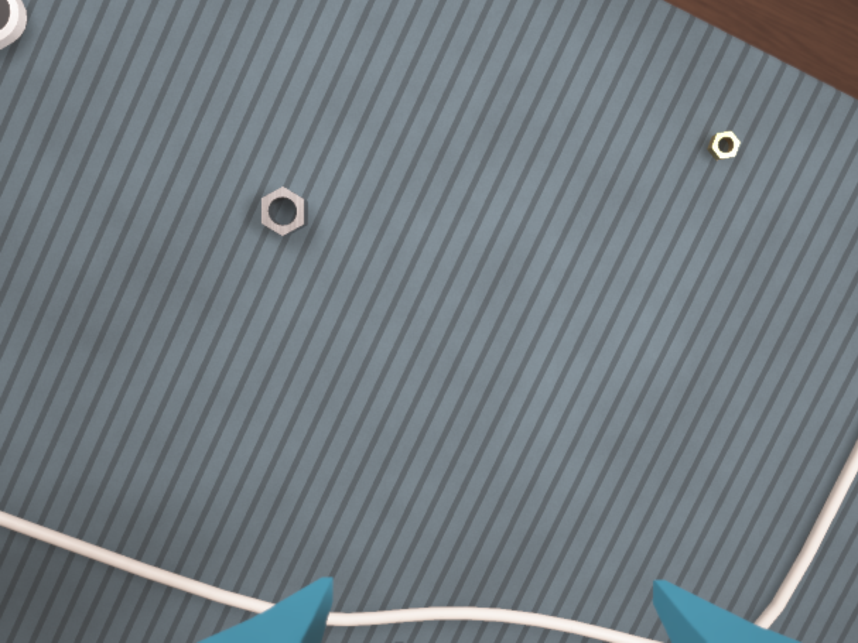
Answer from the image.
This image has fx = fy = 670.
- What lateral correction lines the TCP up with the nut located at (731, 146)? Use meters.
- About 0.101 m right.
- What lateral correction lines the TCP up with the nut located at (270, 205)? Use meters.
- About 0.078 m left.
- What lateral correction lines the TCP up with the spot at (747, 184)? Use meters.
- About 0.108 m right.
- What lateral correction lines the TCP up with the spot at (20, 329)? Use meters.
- About 0.178 m left.
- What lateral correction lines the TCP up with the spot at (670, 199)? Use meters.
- About 0.078 m right.
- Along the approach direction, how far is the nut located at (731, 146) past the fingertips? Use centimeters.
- The nut located at (731, 146) is 12.3 cm ahead.
